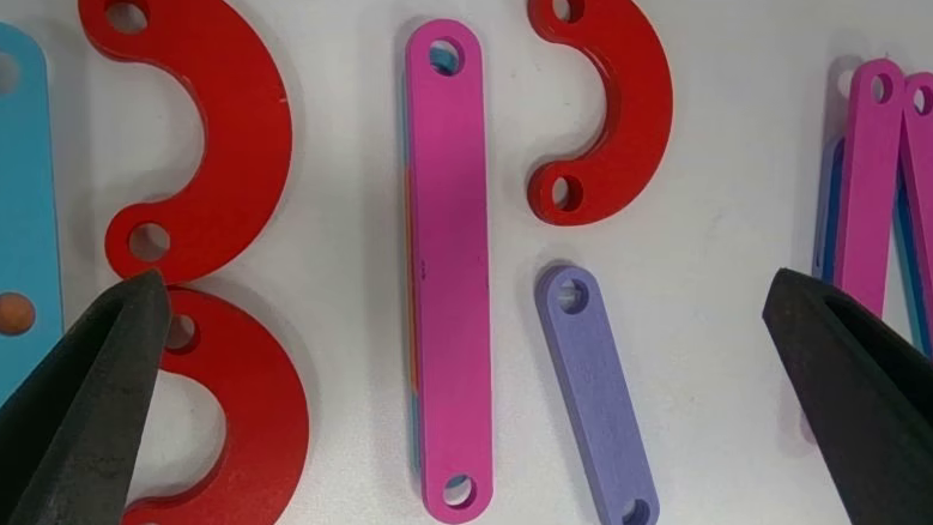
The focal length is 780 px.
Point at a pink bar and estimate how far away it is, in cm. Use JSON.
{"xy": [444, 97], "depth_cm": 19.8}
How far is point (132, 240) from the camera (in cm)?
17.9
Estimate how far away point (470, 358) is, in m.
0.207
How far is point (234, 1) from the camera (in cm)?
18.5
